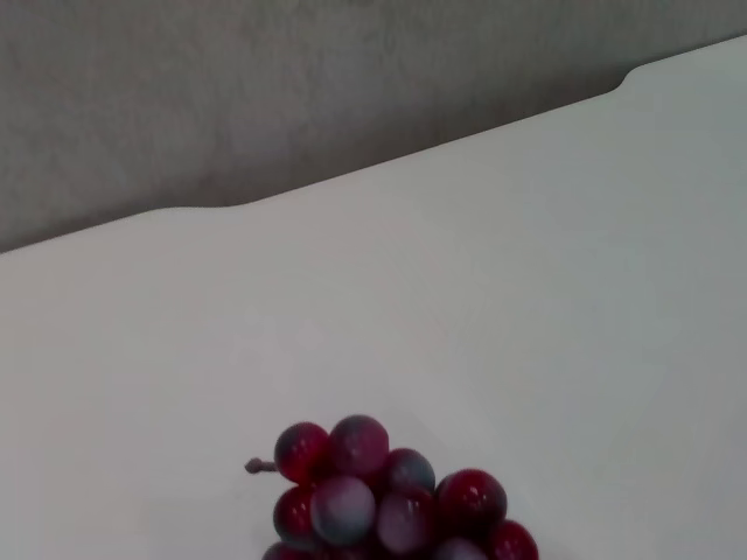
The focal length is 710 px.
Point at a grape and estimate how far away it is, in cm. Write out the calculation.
Position in the image: (358, 440)
Edge pixels: (359, 415), (359, 475)
Size in pixels = 475 - 415 = 60 px
Actual size ≈ 1.8 cm
Depth = focal length × actual size / size in pixels = 710 × 1.8 / 60 = 21.3 cm
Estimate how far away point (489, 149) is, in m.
0.462
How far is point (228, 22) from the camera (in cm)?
39.0
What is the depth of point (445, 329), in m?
0.356
